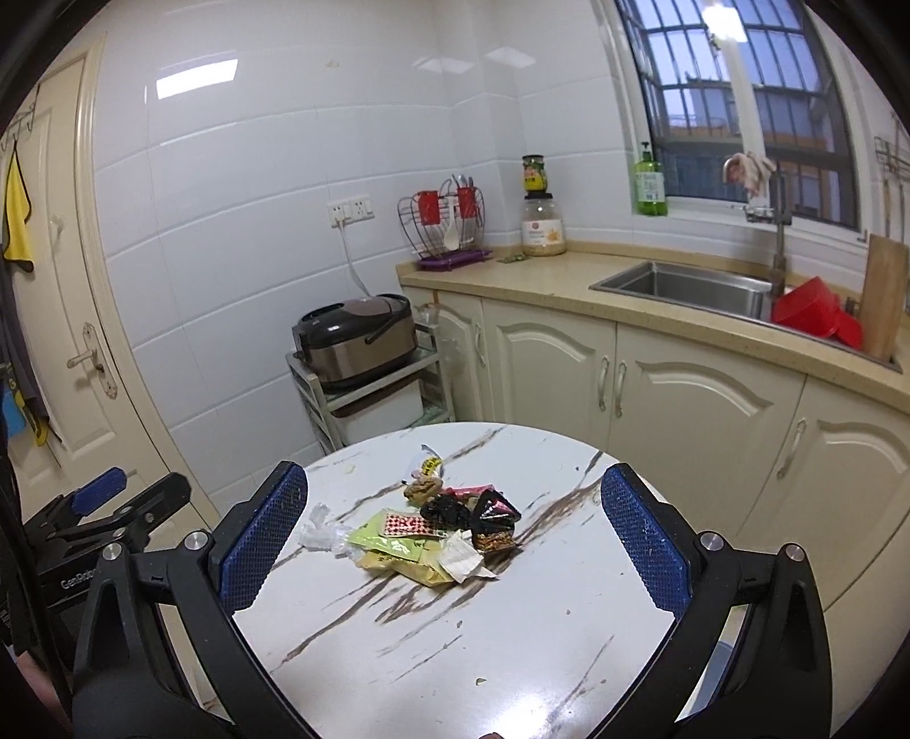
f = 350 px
Query: check: width of the rice cooker < 200 mm?
Result: Nope
Query: Measure the rice cooker for me, longest side. (Unit: mm) Roughly is fine. Just the number.
Result: 371
